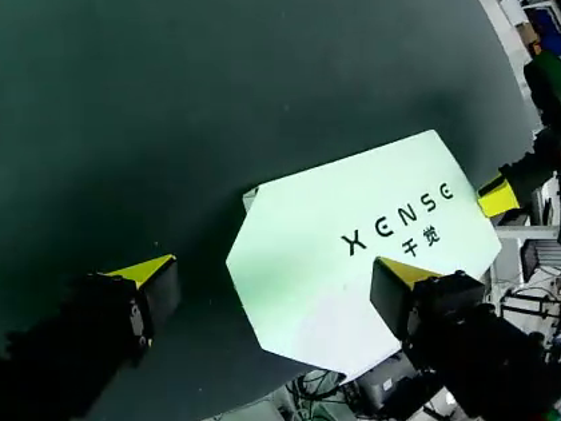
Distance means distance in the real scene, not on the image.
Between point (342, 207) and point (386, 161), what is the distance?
6.9cm

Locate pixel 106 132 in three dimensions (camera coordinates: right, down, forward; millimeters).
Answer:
(-138, -56, 186)

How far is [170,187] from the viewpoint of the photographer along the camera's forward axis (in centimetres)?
20.5

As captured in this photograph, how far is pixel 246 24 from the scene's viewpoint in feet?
0.725

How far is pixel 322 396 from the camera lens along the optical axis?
3.173ft

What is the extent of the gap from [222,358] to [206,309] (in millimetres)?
52

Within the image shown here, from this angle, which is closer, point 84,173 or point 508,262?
point 84,173

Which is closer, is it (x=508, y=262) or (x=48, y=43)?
(x=48, y=43)

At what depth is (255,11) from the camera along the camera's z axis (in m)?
0.224

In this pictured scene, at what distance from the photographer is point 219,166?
0.713 ft

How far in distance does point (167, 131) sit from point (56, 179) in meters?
0.104

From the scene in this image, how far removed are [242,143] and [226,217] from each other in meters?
0.061

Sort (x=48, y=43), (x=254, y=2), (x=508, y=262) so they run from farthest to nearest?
(x=508, y=262) > (x=254, y=2) > (x=48, y=43)

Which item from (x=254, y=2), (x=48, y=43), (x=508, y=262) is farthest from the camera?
(x=508, y=262)

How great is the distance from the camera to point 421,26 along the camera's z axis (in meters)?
0.303

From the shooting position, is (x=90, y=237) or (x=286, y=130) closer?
(x=90, y=237)

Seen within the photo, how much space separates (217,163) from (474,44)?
0.500m

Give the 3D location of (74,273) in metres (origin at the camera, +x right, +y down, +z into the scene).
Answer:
(-0.163, 0.059, 0.179)

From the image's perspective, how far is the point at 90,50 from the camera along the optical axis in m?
0.174

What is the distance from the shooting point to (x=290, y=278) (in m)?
0.211

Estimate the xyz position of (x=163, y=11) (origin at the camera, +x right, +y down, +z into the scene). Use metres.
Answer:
(-0.109, -0.178, 0.194)

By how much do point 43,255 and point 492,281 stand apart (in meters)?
2.146

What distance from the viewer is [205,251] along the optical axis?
215mm
